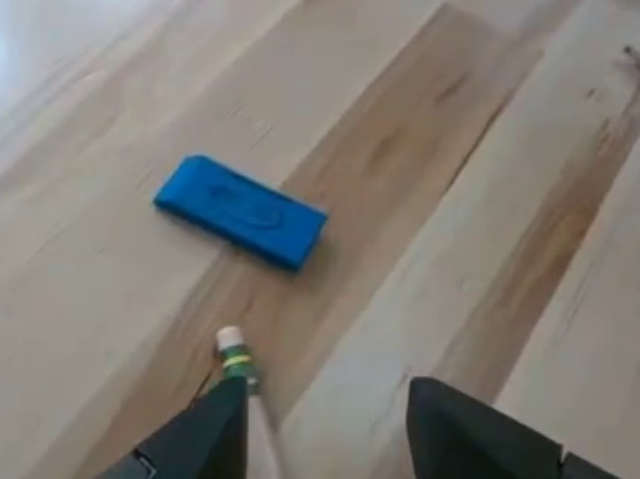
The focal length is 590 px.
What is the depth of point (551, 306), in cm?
18.2
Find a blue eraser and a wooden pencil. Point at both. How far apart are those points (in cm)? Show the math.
Blue eraser: pixel (242, 209), depth ~ 18.1 cm
Wooden pencil: pixel (266, 465), depth ~ 15.5 cm
Difference across the image ~ 7.2 cm
Depth difference = 18.1 - 15.5 = 2.6 cm
Straight-line distance = sqrt(difference across the image**2 + depth difference**2) = sqrt(7.2**2 + 2.6**2) = 7.7 cm
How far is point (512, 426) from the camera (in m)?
0.083
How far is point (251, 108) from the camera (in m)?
0.206
